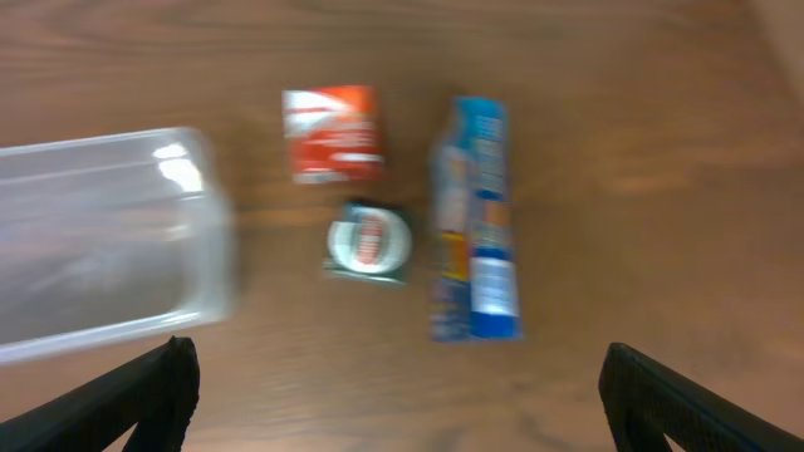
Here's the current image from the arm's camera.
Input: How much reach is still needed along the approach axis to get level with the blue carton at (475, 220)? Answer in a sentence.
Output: The along-axis distance from the fingertips to the blue carton at (475, 220) works out to 173 mm.
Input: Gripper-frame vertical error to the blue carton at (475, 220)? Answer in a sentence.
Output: For the arm to point straight at the blue carton at (475, 220), its up/down shift in gripper coordinates is 38 mm down.
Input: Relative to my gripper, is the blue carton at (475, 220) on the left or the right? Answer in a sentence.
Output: The side of the gripper that the blue carton at (475, 220) is on is the right.
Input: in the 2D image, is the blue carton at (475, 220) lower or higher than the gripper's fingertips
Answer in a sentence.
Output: The blue carton at (475, 220) is higher in the 2D image.
